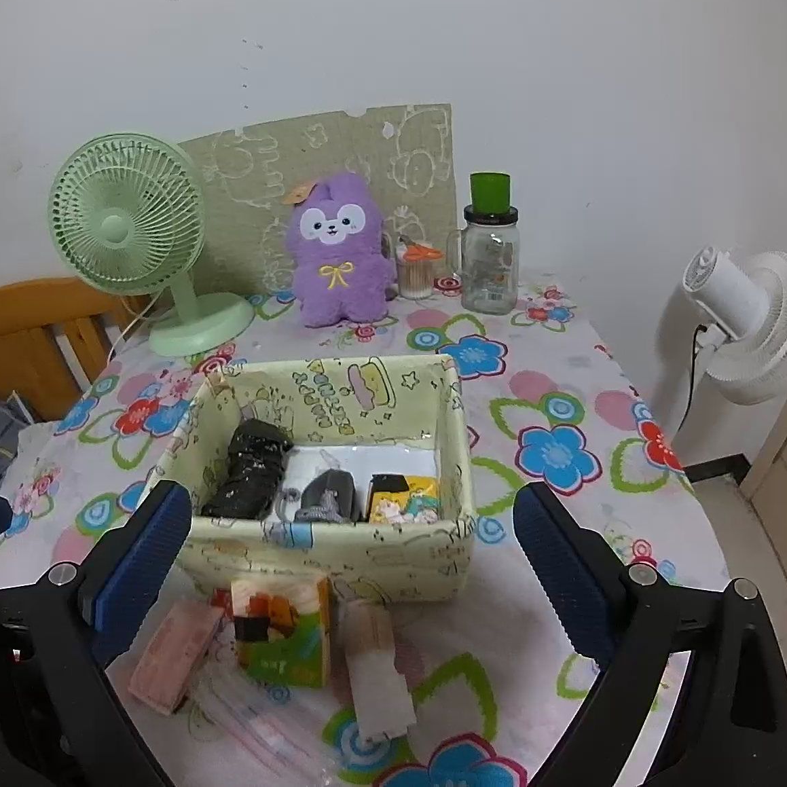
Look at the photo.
> Set the gripper width for the purple plush toy: how wide is it? Roughly is fine. Write numbers in words.
one hundred twenty millimetres
> Can you measure the green fan at (125, 215) to the purple plush toy at (333, 236)? Roughly is fine. Write numbers in words.
two hundred seventy-two millimetres
> Given the purple plush toy and the green fan, return the one farther from the camera.
the purple plush toy
